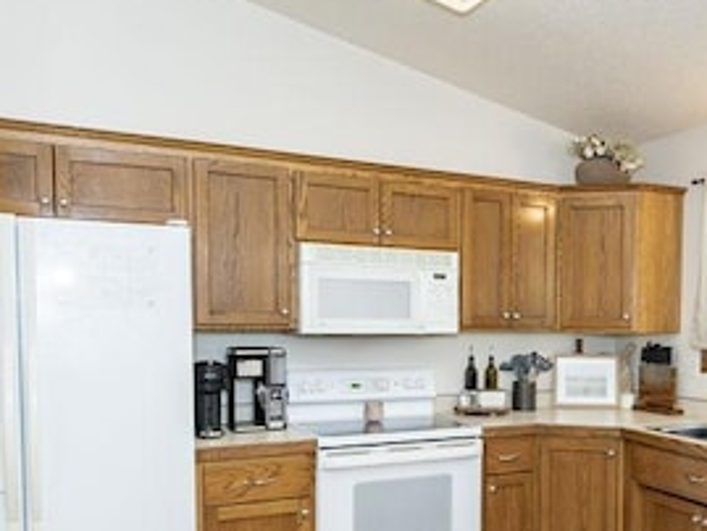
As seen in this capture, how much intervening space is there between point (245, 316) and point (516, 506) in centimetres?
153

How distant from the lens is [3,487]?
9.25 feet

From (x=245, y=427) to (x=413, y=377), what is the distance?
94 centimetres

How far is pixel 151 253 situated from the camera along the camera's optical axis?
3041 millimetres

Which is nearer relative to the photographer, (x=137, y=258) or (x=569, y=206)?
(x=137, y=258)

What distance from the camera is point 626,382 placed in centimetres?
421

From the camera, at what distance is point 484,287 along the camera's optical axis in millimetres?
3976

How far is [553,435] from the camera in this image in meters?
3.61

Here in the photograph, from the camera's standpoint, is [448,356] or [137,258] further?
[448,356]

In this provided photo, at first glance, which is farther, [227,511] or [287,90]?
[287,90]

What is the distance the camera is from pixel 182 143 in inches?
140

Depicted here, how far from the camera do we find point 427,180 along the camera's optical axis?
153 inches

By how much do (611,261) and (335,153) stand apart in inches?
60.3

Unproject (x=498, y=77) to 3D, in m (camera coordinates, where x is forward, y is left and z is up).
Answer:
(4.02, -0.76, 0.96)

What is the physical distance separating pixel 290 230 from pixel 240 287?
34 centimetres

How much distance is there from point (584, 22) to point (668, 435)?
71.7 inches

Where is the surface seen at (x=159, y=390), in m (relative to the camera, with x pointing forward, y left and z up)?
(3.02, 0.67, -0.47)

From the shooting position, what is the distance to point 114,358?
9.75 ft

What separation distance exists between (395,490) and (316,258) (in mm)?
1104

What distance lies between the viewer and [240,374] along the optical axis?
3.57m

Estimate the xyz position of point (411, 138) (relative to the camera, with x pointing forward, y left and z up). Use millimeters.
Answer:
(4205, -333, 663)
